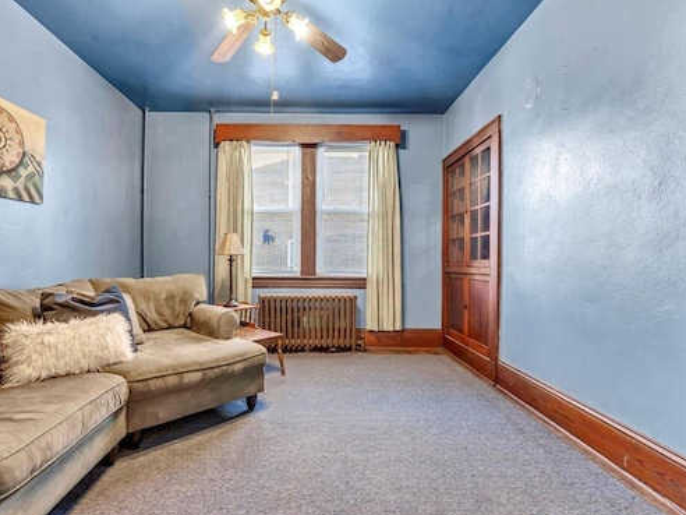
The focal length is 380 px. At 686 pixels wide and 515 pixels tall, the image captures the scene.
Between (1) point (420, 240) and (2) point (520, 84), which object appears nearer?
(2) point (520, 84)

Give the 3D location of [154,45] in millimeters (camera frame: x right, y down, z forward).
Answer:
(-1487, -1658, 2918)

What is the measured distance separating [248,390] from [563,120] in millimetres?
2612

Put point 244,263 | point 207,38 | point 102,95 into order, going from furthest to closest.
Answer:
1. point 244,263
2. point 102,95
3. point 207,38

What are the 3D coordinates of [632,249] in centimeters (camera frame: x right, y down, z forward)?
(136, -4, 188)

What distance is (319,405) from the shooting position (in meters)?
2.69

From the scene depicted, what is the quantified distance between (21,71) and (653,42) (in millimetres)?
3606

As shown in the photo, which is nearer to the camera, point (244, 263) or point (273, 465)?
point (273, 465)

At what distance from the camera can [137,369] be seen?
1.99 metres

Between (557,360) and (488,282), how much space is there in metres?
1.03

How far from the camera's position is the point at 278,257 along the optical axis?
4463 millimetres

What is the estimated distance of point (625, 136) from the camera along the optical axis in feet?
6.34

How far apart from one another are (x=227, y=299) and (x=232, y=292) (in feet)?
0.46

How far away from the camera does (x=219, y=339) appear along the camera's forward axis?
2.68 metres

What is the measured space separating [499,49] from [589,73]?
121cm

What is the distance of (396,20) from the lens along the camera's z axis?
107 inches

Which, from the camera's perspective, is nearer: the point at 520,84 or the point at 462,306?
the point at 520,84

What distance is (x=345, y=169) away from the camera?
4.53 m

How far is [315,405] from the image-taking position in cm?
269

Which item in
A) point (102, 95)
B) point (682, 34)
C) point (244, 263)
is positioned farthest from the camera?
point (244, 263)

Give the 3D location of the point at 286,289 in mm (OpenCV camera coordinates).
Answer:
(-664, 374, 4350)

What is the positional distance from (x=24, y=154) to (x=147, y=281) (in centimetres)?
118

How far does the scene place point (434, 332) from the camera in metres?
4.43
